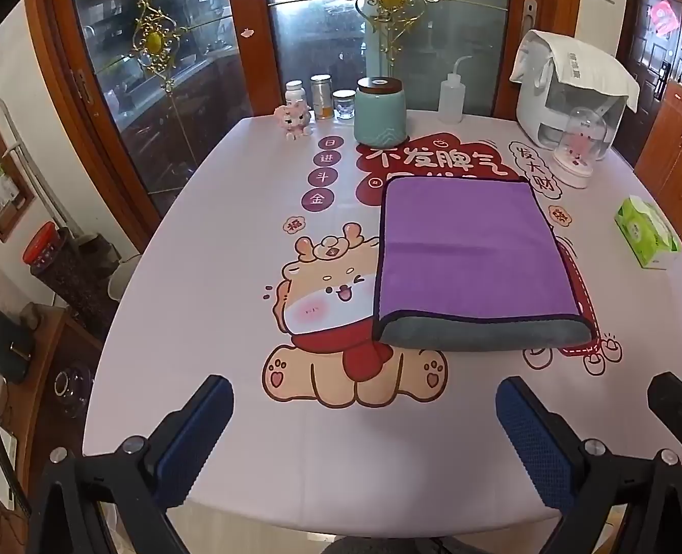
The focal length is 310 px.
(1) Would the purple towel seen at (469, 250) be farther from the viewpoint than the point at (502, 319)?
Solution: Yes
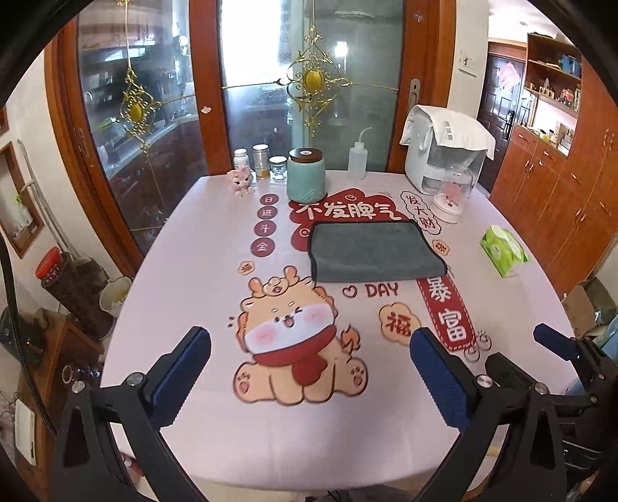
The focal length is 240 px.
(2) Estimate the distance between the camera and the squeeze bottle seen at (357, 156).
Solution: 70.7 cm
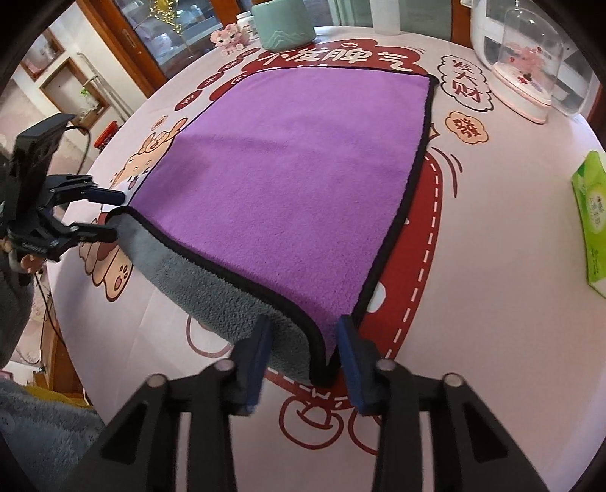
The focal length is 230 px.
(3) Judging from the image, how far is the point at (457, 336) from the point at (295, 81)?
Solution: 32.5 cm
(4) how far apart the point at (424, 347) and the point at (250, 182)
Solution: 17.8 cm
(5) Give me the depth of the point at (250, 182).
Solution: 18.3 cm
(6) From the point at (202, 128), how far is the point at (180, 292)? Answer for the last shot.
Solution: 21.2 cm
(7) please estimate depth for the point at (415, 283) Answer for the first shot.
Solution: 39.7 cm
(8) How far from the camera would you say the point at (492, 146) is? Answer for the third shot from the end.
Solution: 61.3 cm
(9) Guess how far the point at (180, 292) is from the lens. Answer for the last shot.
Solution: 15.2 cm
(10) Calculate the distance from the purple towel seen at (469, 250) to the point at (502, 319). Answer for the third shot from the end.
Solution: 12.1 cm
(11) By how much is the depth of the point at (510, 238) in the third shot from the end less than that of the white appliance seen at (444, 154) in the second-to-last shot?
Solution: 16.9 cm
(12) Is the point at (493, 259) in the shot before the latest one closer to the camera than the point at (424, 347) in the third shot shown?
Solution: No
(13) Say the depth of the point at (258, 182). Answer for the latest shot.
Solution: 18.1 cm
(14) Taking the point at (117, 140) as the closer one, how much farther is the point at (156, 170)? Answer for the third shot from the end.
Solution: 16.4 cm
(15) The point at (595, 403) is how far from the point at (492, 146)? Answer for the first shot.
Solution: 57.5 cm
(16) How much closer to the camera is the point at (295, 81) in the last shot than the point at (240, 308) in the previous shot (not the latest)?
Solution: 18.4 cm
